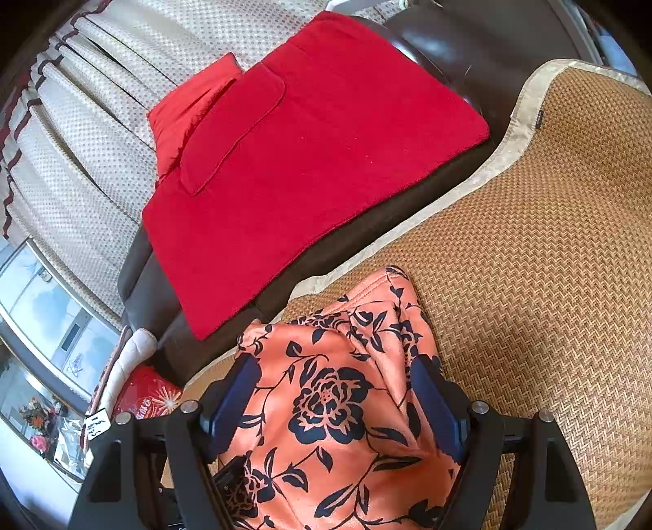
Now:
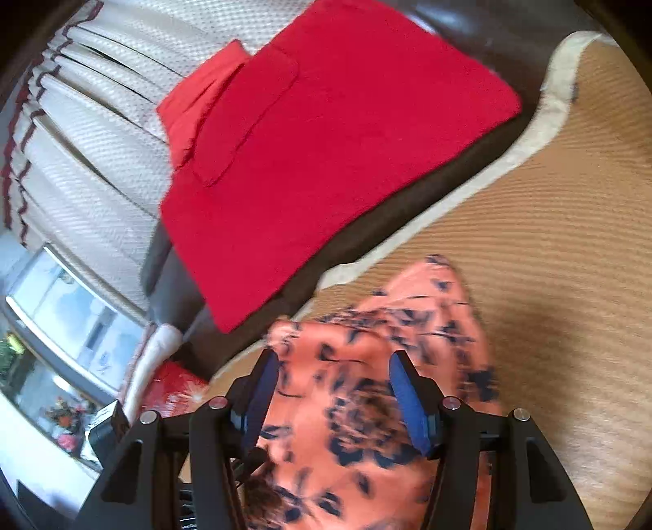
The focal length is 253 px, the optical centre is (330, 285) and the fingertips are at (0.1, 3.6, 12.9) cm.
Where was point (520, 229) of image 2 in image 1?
[476, 243]
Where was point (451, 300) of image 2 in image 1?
[403, 303]
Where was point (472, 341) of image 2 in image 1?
[419, 336]
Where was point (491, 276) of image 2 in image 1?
[447, 286]
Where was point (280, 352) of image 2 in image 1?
[254, 351]
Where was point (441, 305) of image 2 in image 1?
[395, 308]
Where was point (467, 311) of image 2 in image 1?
[416, 312]
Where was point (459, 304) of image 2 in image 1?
[409, 306]
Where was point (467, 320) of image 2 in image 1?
[416, 320]
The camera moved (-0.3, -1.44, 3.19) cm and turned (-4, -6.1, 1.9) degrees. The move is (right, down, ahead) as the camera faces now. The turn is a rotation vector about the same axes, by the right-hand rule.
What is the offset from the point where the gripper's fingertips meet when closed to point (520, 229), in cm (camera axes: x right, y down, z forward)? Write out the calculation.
Match in image 1: (476, 243)
Lens distortion: too large to triangulate
Depth by eye: about 22.6 cm
Right of the camera: about 22.0 cm
Down from the camera: about -6.4 cm
Offset = (right, down, depth) - fingertips = (22.0, -6.4, 22.6) - (0.1, 3.6, 12.9) = (21.9, -10.0, 9.7) cm
Would closing now pinch that exact spot? no
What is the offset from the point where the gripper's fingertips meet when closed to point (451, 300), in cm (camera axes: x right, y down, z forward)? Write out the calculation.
Match in image 1: (403, 303)
Lens distortion: too large to triangulate
Depth by eye: about 21.7 cm
Right of the camera: about 11.4 cm
Down from the camera: about 1.4 cm
Offset = (right, down, depth) - fingertips = (11.4, 1.4, 21.7) - (0.1, 3.6, 12.9) = (11.3, -2.2, 8.8) cm
Would closing now pinch that exact spot? no
